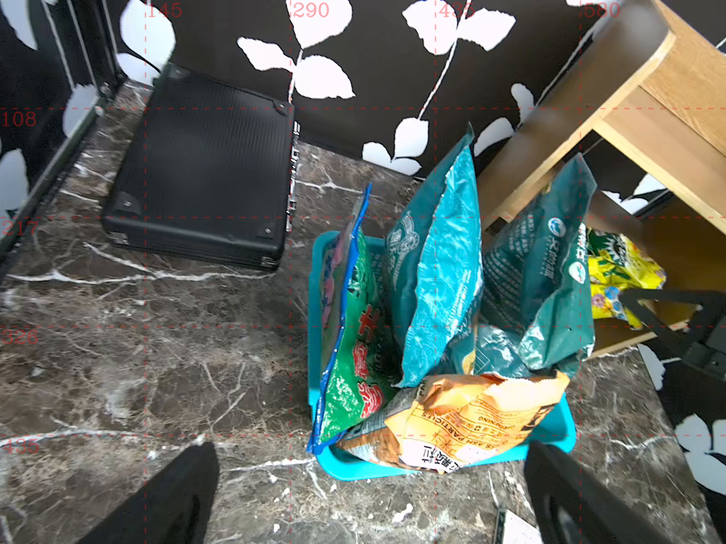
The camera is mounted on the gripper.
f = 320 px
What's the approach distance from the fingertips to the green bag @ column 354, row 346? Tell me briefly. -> About 151 mm along the axis.
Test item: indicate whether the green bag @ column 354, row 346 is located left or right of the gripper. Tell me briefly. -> It's left for the green bag @ column 354, row 346.
